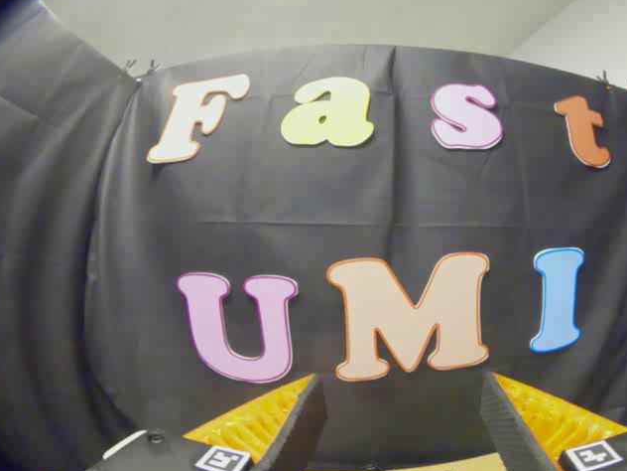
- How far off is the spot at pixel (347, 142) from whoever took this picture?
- About 76.4 centimetres.
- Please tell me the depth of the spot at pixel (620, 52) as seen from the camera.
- 71.6 centimetres or so.
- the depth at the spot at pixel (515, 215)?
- Looks like 66.7 centimetres.
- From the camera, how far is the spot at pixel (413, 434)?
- 61.6 centimetres from the camera.
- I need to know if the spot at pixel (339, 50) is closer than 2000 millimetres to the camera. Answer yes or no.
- yes
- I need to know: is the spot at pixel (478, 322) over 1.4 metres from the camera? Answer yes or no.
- no
